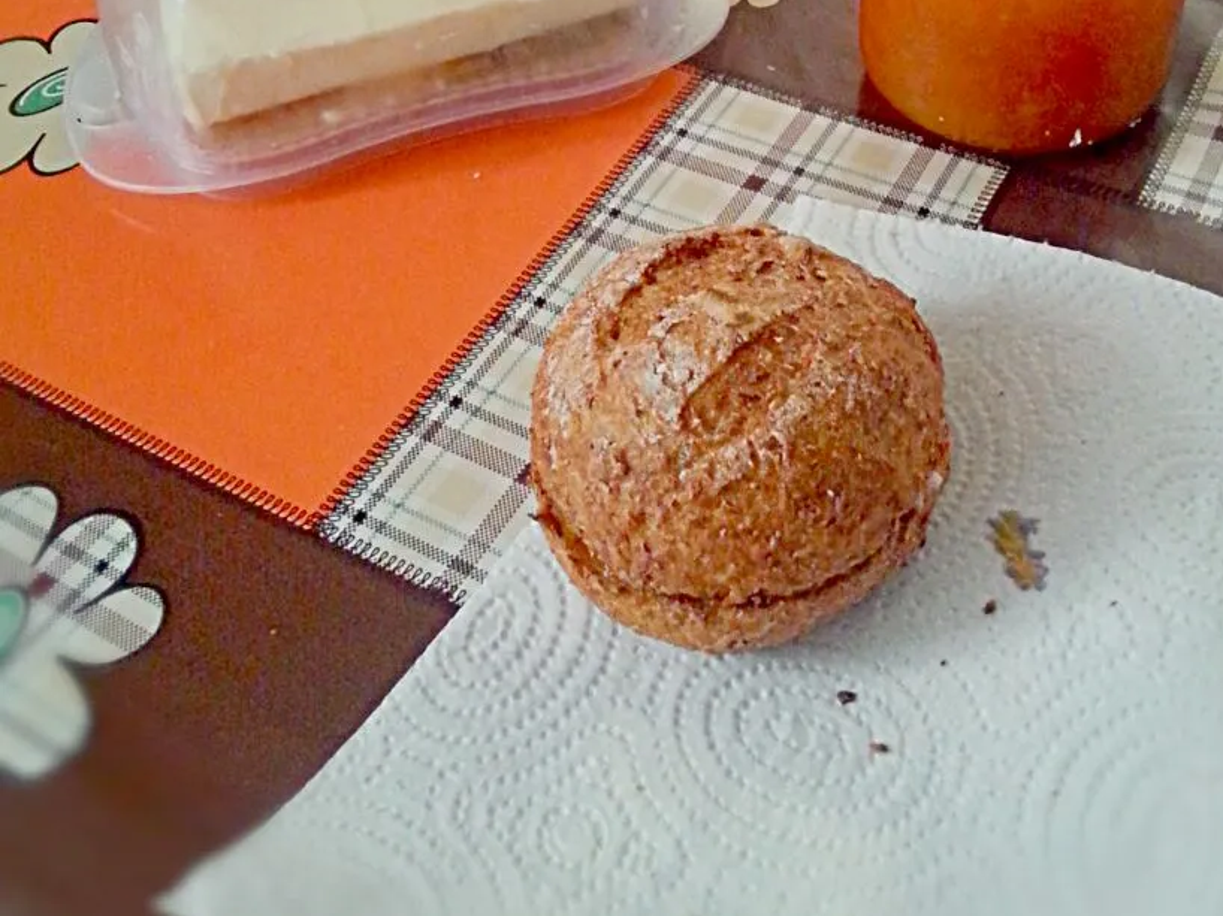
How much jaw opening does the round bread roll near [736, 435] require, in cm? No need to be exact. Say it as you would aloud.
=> nine centimetres
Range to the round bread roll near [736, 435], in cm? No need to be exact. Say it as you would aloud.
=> fifty centimetres
